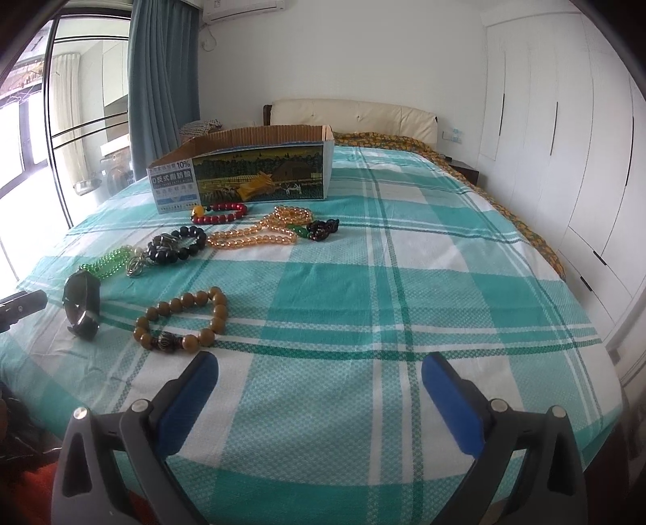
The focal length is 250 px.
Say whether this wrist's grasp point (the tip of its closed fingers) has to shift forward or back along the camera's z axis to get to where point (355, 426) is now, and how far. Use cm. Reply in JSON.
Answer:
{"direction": "back", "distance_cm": 1.8}

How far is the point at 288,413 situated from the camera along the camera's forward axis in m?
0.12

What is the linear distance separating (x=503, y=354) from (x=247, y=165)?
0.35 metres

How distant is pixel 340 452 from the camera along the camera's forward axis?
10.0 centimetres

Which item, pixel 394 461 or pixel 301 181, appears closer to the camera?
pixel 394 461

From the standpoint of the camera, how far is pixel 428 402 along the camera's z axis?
118 millimetres

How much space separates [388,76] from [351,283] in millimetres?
2678

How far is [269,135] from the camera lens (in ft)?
1.43

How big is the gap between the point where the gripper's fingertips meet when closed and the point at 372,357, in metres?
0.04

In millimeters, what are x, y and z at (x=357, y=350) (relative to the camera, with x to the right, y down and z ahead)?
(25, 45, 151)

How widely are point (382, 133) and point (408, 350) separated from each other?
2467 millimetres

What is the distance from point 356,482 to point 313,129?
52.8 centimetres

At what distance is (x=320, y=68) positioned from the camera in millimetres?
1804

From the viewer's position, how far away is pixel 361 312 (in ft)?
0.58

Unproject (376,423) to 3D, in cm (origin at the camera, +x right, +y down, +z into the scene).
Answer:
(3.0, 7.5, 11.2)

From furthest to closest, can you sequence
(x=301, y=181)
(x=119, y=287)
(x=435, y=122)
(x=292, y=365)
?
(x=435, y=122), (x=301, y=181), (x=119, y=287), (x=292, y=365)

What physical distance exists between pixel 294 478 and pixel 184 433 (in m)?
0.06

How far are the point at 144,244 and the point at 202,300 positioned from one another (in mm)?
172

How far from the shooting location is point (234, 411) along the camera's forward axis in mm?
116

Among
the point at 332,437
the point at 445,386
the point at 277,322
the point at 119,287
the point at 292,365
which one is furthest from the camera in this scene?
the point at 119,287

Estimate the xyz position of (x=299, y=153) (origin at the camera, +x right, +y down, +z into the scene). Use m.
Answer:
(-0.024, -0.165, 0.296)

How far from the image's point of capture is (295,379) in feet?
0.44

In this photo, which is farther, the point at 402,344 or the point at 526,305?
the point at 526,305

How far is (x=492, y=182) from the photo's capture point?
79.40 inches

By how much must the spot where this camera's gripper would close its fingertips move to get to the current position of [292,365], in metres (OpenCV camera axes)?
(-0.017, 0.015, 0.013)

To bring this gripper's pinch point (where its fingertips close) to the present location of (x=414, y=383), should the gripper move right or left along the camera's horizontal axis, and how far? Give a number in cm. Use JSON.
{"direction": "right", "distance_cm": 5.6}

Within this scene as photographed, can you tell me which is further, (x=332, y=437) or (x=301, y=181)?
(x=301, y=181)
